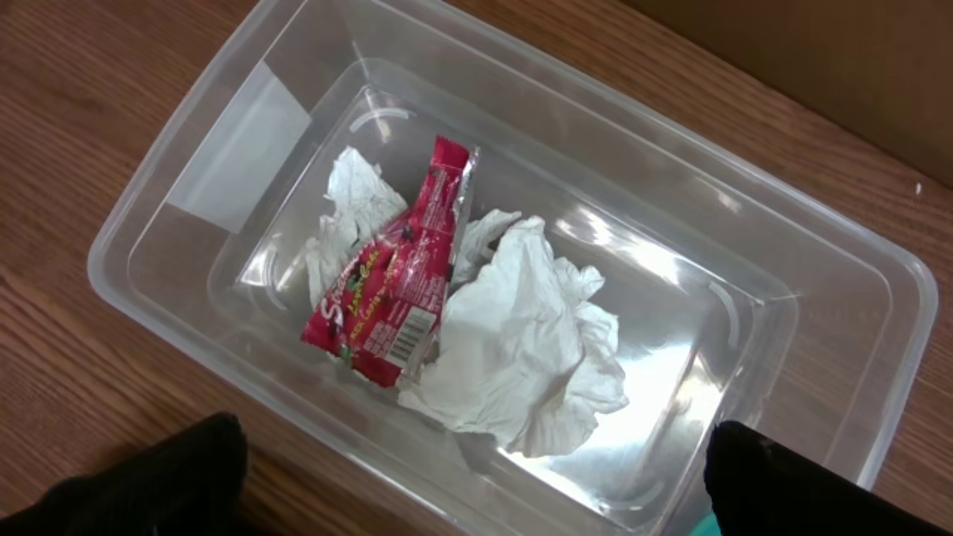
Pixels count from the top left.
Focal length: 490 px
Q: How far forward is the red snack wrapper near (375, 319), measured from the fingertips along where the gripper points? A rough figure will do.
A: Approximately 0.15 meters.
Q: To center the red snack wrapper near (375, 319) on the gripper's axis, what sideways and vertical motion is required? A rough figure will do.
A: Left by 0.05 meters / down by 0.07 meters.
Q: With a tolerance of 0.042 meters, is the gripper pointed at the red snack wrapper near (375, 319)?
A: no
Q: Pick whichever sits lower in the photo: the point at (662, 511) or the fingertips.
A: The point at (662, 511).
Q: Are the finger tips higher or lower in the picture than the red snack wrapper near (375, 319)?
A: Lower.
